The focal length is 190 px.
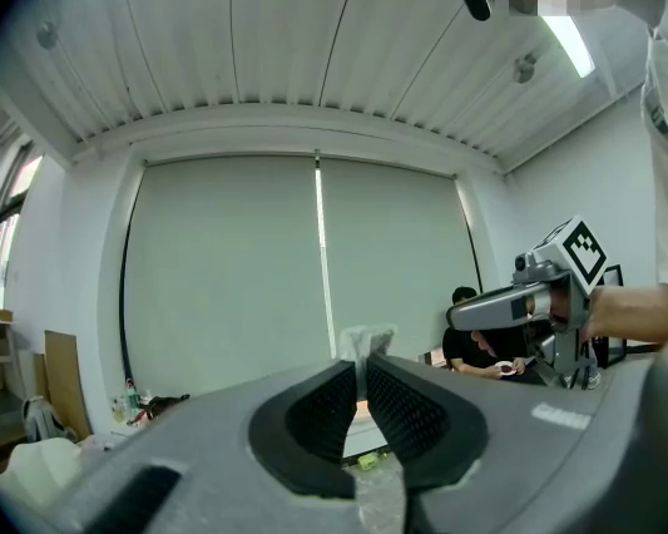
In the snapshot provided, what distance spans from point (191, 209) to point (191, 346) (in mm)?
1085

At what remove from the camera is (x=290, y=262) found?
56.82 inches

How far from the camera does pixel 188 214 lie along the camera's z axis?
1380 millimetres

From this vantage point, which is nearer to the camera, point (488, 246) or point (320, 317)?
point (320, 317)

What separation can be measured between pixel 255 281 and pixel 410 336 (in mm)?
1338

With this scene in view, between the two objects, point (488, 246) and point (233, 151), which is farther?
point (488, 246)

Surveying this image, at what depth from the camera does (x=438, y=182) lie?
1982mm

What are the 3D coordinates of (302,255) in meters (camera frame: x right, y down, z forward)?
(-0.245, -0.093, 1.474)

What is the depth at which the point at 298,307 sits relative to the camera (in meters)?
1.382

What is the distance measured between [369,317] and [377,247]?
1.992 ft

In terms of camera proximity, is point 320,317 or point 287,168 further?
point 287,168

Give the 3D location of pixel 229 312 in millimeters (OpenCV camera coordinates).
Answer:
(-760, 330, 1290)

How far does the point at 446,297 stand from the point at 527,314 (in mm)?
1806

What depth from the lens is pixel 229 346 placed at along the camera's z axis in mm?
1238

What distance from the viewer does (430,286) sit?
64.76 inches

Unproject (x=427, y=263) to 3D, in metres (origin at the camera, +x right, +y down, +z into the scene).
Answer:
(0.902, -0.030, 1.690)

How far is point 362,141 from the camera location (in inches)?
65.34

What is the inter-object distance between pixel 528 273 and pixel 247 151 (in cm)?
203.4

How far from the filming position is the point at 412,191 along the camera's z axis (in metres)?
1.851

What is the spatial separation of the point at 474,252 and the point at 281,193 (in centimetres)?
216.4

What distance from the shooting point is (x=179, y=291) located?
125.5 cm

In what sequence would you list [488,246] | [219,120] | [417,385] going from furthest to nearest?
[488,246] > [219,120] > [417,385]

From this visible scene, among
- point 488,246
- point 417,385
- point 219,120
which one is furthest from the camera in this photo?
point 488,246
